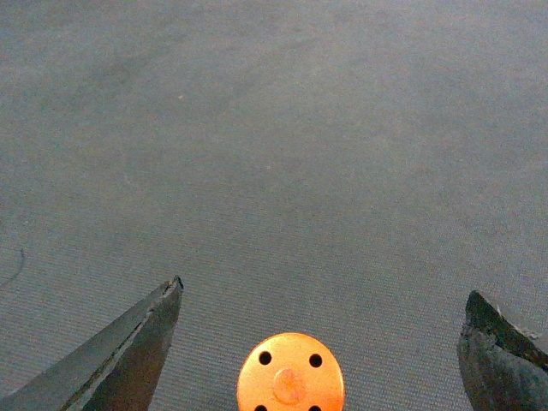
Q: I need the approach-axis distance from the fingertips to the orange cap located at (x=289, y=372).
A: about 1.4 cm
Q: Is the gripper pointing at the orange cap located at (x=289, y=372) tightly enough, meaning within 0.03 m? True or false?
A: false
